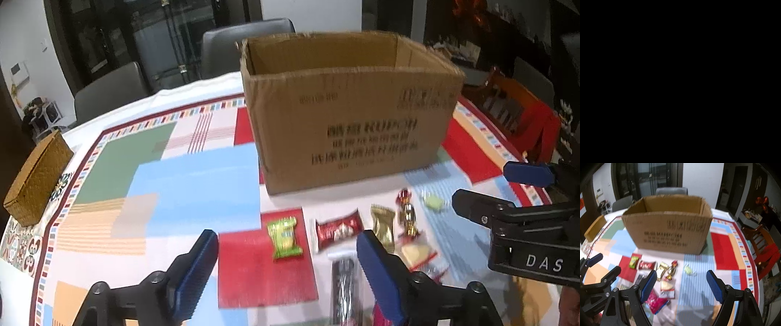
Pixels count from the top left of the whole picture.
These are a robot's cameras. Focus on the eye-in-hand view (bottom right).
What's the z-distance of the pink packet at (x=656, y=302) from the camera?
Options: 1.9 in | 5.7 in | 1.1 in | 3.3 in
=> 5.7 in
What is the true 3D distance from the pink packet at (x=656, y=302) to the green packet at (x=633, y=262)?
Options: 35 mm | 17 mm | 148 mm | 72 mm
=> 148 mm
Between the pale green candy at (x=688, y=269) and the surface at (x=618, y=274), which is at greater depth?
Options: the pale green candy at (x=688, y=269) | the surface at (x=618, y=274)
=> the pale green candy at (x=688, y=269)
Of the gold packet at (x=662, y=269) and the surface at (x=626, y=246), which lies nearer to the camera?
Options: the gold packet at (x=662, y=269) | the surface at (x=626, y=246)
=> the gold packet at (x=662, y=269)
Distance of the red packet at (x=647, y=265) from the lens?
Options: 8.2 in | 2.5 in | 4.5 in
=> 8.2 in
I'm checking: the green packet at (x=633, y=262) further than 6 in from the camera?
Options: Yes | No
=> Yes
